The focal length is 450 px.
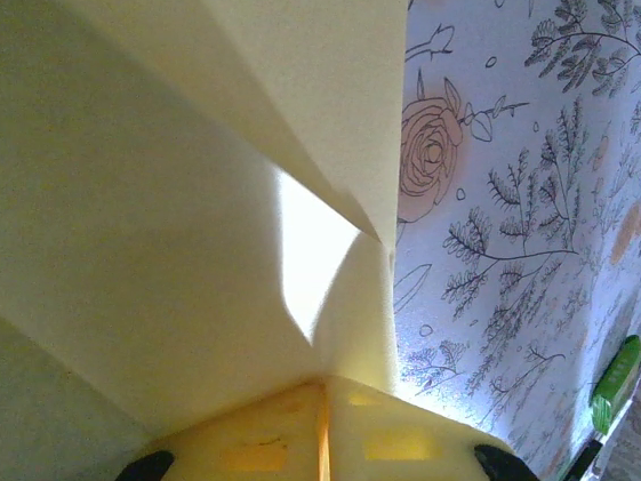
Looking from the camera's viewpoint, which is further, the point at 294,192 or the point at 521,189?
the point at 521,189

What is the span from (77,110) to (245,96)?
20mm

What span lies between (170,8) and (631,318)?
0.452 metres

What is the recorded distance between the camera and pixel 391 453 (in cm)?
7.3

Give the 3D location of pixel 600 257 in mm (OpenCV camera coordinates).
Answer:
(145, 9, 231)

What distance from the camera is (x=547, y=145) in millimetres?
135

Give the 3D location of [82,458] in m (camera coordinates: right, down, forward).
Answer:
(-0.033, 0.030, 0.060)

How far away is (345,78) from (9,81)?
43 mm

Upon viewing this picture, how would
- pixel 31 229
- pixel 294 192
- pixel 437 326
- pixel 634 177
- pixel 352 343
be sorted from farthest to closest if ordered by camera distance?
pixel 634 177, pixel 437 326, pixel 352 343, pixel 294 192, pixel 31 229

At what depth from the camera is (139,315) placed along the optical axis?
5.8 cm

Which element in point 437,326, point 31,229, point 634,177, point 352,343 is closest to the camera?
point 31,229

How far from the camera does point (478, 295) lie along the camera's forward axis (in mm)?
135

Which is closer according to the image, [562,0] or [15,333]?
[15,333]

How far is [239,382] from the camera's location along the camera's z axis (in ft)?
0.245

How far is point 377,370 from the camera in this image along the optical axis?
10.4 cm

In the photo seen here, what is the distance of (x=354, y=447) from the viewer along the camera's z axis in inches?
2.54

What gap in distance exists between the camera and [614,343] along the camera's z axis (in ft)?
1.178

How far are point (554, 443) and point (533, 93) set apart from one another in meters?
0.298

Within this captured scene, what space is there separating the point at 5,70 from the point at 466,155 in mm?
89

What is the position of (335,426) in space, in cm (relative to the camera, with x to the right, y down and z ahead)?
(0.2, 2.9, 7.0)

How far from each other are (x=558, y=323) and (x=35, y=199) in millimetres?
225

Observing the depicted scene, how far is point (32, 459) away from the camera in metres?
0.055

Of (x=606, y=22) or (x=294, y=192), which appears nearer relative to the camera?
(x=294, y=192)
